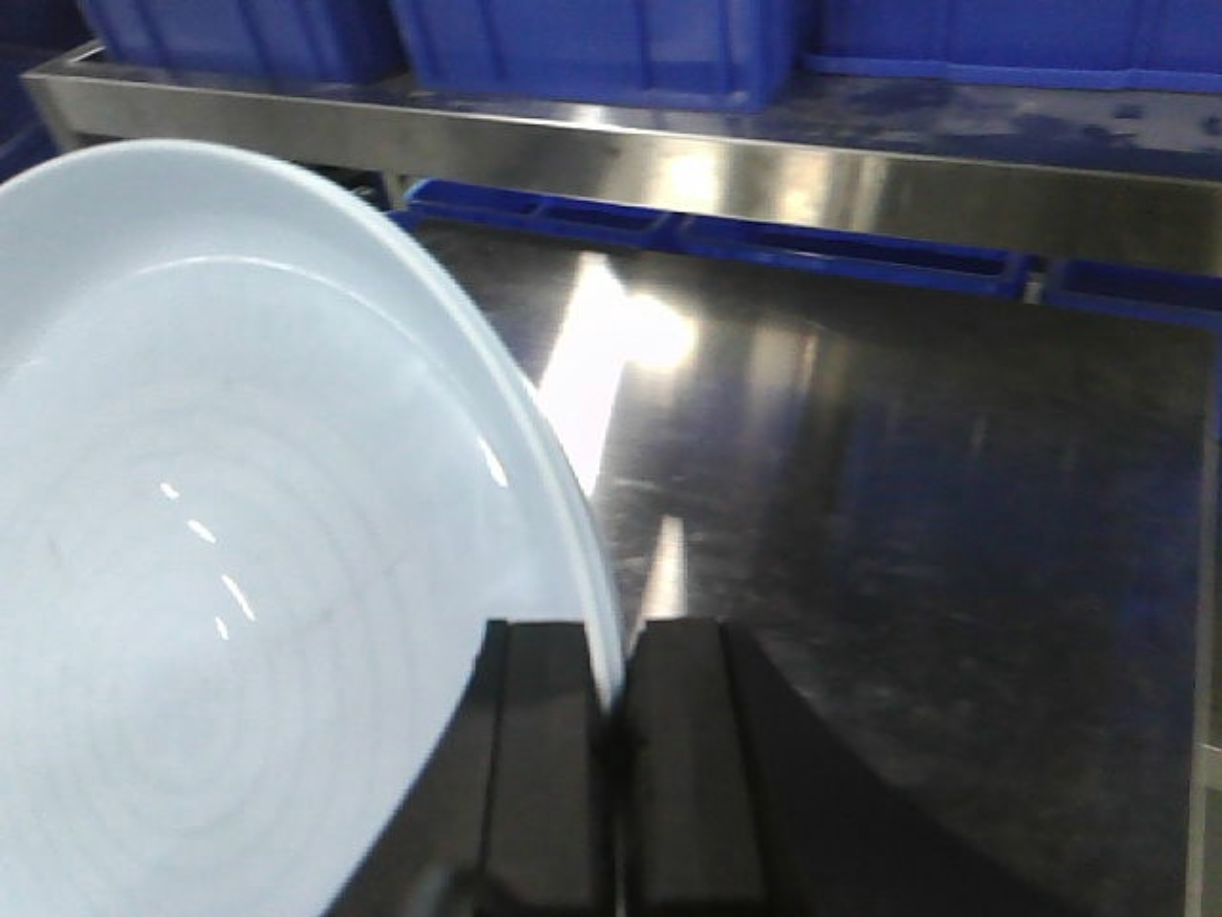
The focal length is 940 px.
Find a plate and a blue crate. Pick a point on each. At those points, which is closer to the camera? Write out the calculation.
Plate: pixel (287, 472), depth ≈ 16.2 cm
Blue crate: pixel (722, 56), depth ≈ 61.2 cm
Compare the depths: 16.2 < 61.2
Closer: plate
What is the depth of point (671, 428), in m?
0.533
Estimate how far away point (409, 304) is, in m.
0.139
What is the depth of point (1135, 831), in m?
0.345
